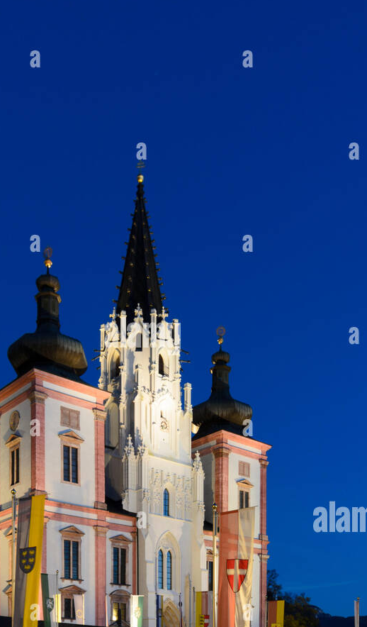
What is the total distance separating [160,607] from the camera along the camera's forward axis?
7172 cm

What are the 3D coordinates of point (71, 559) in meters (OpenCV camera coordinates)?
(-7.79, 17.22, 65.32)

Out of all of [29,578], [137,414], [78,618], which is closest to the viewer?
[29,578]

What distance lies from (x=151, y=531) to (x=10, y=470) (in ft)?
40.3

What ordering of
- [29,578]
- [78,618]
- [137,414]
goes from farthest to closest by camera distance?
[137,414] → [78,618] → [29,578]

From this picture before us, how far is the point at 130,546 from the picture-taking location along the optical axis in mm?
70976

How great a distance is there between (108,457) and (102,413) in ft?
27.6

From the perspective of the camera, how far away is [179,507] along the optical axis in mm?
76014

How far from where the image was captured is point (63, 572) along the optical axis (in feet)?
211

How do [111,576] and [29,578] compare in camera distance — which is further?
[111,576]

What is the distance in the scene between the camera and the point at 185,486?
7725 centimetres

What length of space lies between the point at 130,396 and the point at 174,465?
6745 millimetres

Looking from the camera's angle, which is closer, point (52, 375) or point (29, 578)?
point (29, 578)

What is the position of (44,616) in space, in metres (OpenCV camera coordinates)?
(-6.00, 13.12, 40.39)

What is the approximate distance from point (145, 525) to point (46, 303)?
18730 millimetres

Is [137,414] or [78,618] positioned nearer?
[78,618]

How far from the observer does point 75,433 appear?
67.8 metres

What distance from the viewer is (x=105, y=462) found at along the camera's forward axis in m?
74.9

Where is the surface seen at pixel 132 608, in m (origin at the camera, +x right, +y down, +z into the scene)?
(-3.69, 21.55, 68.37)

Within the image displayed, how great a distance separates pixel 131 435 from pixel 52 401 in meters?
11.5

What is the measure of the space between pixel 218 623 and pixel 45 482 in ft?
125

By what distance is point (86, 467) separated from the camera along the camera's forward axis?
6834 cm

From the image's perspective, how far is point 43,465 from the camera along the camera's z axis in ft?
213
